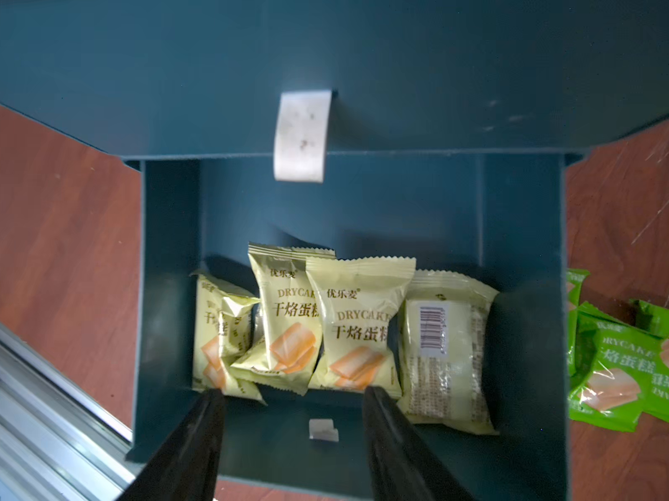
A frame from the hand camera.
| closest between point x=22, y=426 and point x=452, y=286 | point x=452, y=286 |
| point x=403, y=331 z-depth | 16.5 cm |
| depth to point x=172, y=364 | 15.4 cm |
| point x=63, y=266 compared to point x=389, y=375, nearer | point x=389, y=375 |
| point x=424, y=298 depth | 16.3 cm |
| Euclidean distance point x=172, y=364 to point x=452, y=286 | 16.4 cm |
